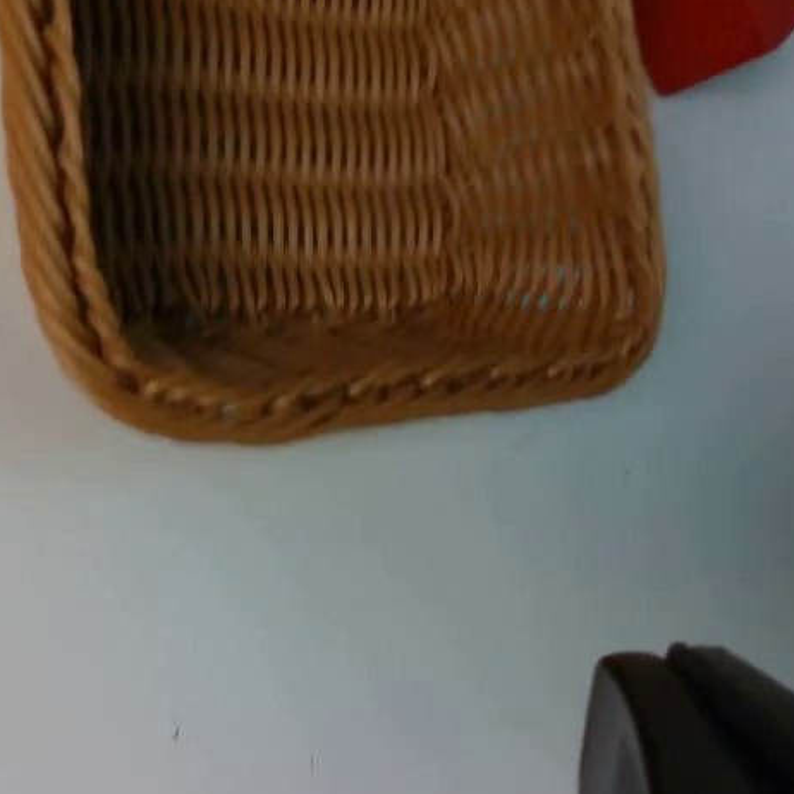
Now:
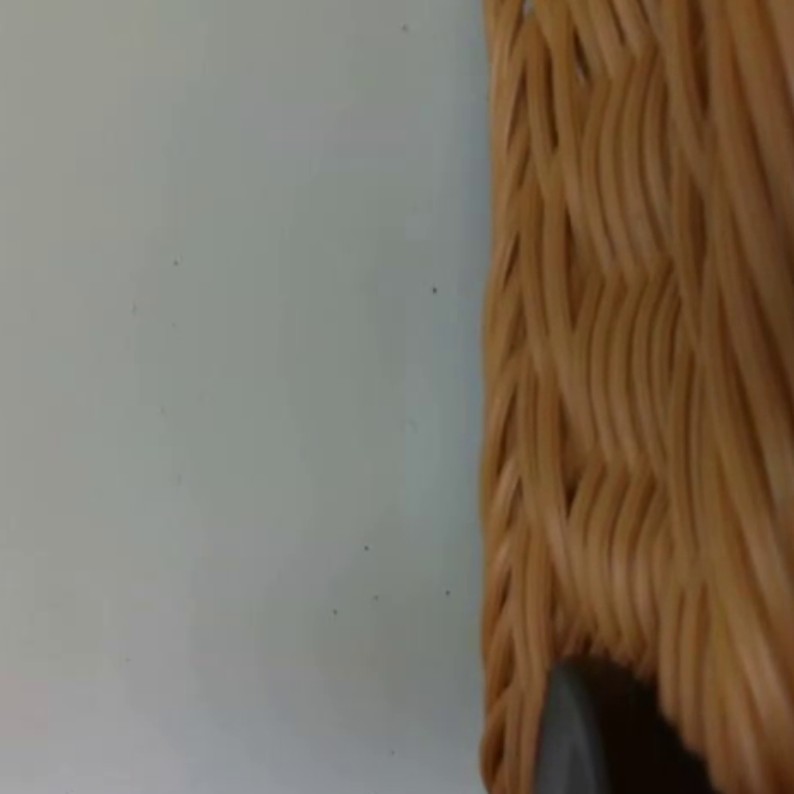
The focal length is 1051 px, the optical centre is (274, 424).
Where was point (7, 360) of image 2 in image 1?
out of view
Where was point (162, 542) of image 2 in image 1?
out of view
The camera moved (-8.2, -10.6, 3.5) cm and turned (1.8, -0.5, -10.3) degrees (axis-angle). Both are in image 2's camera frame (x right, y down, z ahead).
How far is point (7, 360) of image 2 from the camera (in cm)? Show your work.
Match in image 1: out of view, so can't triangulate
Depth ≈ 20.5 cm
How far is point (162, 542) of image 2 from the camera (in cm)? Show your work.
Match in image 1: out of view, so can't triangulate
Depth ≈ 22.0 cm
